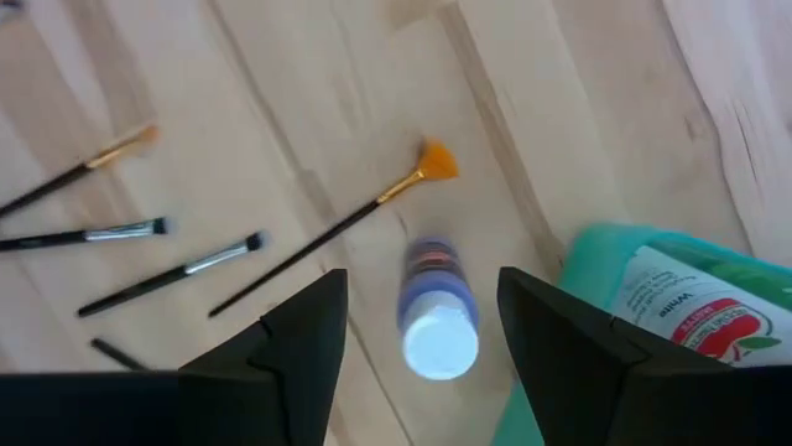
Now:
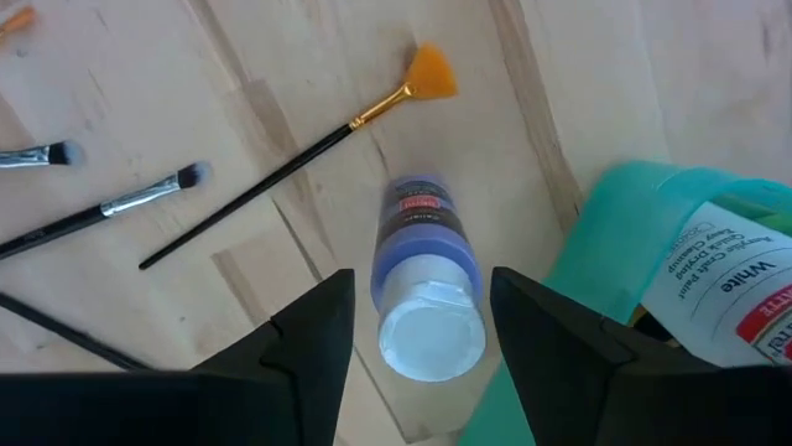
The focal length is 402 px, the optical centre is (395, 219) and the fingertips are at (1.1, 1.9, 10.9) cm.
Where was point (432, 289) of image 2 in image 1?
[440, 311]
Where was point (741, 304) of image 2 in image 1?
[671, 324]
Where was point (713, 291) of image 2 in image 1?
[654, 317]
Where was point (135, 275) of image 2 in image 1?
[204, 323]
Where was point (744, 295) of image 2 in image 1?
[673, 318]
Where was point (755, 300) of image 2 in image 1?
[679, 320]
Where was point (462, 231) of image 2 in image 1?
[464, 277]
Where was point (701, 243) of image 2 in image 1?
[648, 283]
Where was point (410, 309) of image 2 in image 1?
[424, 324]
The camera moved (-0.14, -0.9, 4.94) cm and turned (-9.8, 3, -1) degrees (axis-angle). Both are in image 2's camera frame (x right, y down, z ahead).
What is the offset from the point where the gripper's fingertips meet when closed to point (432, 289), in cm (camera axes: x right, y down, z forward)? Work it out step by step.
In image 1: (440, 311)
Lens distortion: small
Corrected for the turn = (440, 311) rotated by (9.8, -3, 1) degrees = (417, 241)
Disparity in y = 241 − 289 = -48 px
Pixels from centre = 241 − 219 = 22 px
Depth = (focal length × move down − pixels from centre × move ahead) ÷ disparity = (402 × (-0.9) − 22 × 4.94) ÷ (-48) = (-361.8 − 108.68) ÷ (-48) = -470.48 ÷ (-48) = 9.8 cm
Right of the camera = (x − centre x) × depth ÷ focal length = (432 − 395) × 9.8 ÷ 402 = 0.9 cm
Down from the camera = (y − centre y) × depth ÷ focal length = (289 − 219) × 9.8 ÷ 402 = 1.7 cm
From the fingertips = (right, down, depth) − fingertips = (0.9, 1.7, 9.8) − (1.1, 1.9, 10.9) = (-0.2, -0.2, -1.1) cm
Would closing now pinch that exact spot? yes
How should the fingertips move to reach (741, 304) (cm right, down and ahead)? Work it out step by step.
In image 1: (671, 324)
Lens distortion: small
Corrected for the turn = (671, 324) rotated by (9.8, -3, 1) degrees = (632, 255)
Disparity in x = 632 − 741 = -109 px
Pixels from centre = 632 − 395 = 237 px
Depth = (focal length × move right − pixels from centre × move ahead) ÷ disparity = (402 × (-0.14) − 237 × 4.94) ÷ (-109) = (-56.28 − 1170.78) ÷ (-109) = -1227.06 ÷ (-109) = 11.3 cm
Right of the camera ≈ 9.9 cm
Down from the camera ≈ 2.4 cm
From the fingertips = (right, down, depth) − fingertips = (9.9, 2.4, 11.3) − (1.1, 1.9, 10.9) = (8.8, 0.5, 0.4) cm
Would closing now pinch that exact spot? no
